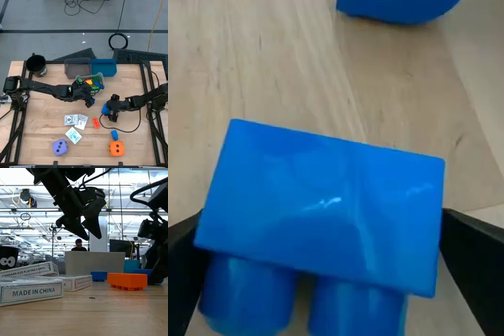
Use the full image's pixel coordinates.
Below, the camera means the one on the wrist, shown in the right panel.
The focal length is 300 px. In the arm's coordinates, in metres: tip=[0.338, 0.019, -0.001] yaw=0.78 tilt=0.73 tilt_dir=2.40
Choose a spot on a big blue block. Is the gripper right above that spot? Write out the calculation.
Big blue block: at (322, 219)
Where the gripper would land: (325, 221)
Gap right in the image ~ -0.003 m
Gap up in the image ~ -0.004 m
Image right, in the arm's axes = (cos(yaw), sin(yaw)) = (cos(0.78), sin(0.78)) = (0.711, 0.703)
Image up, in the arm's axes = (-sin(yaw), cos(yaw)) = (-0.703, 0.711)
Move = gap right * image right + gap up * image up = -0.003 * (0.711, 0.703) + (-0.004) * (-0.703, 0.711) = (0.001, -0.005) m
Target = tip + move = (0.338, 0.019) + (0.001, -0.005) = (0.339, 0.014) m
Length of the move = sqrt(0.001**2 + (-0.005)**2) = 0.005 m
Lined up (within 0.02 m)? 0.005 < 0.02, so yes
